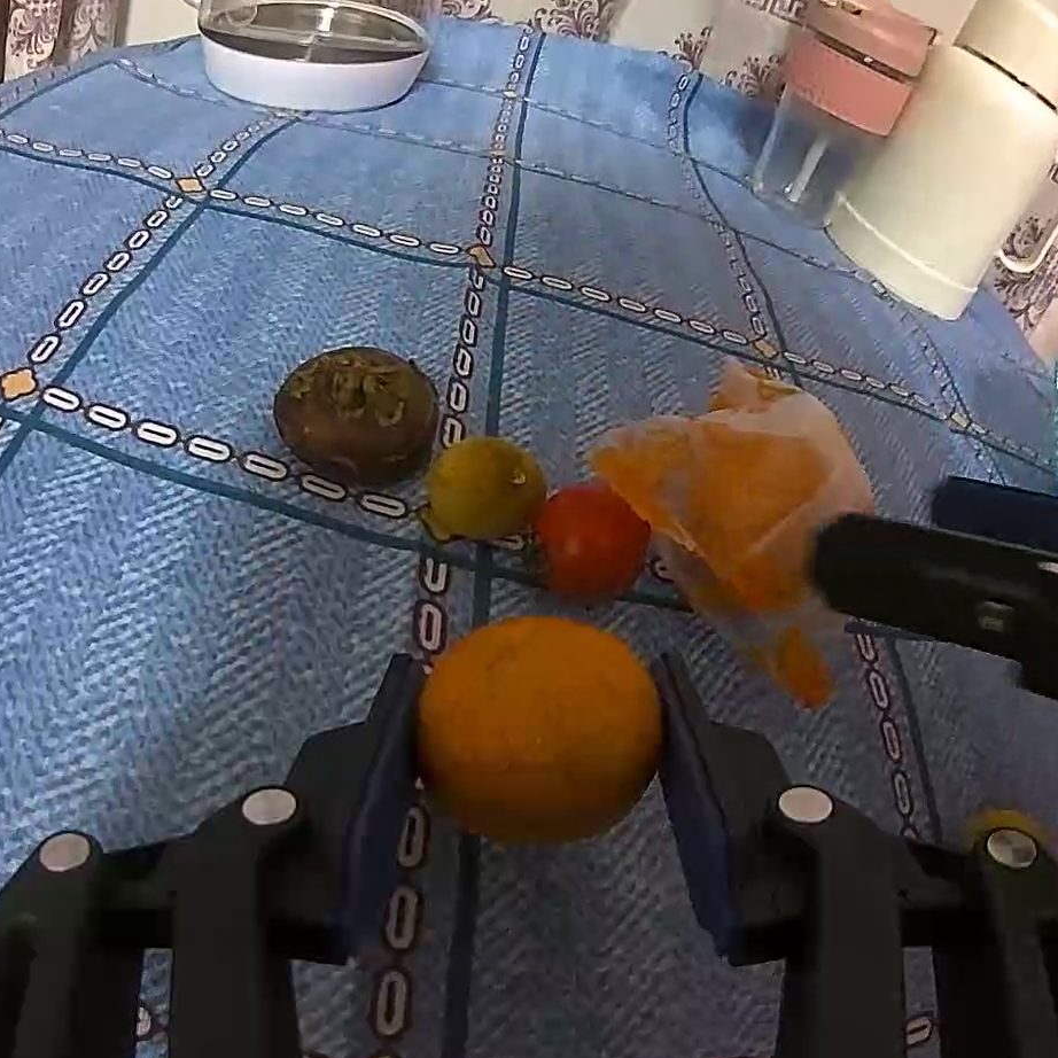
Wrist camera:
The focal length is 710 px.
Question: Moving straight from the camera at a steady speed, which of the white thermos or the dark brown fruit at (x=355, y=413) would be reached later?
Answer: The white thermos.

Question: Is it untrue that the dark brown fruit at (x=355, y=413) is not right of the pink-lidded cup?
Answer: No.

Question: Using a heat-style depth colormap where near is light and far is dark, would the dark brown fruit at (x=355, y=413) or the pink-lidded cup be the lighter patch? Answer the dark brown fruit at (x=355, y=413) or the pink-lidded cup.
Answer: The dark brown fruit.

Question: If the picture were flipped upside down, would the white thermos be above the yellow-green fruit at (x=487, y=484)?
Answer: No.

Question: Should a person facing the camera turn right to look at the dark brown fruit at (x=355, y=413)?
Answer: Yes.

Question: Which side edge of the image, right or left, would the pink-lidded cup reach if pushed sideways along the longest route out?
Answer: Left.

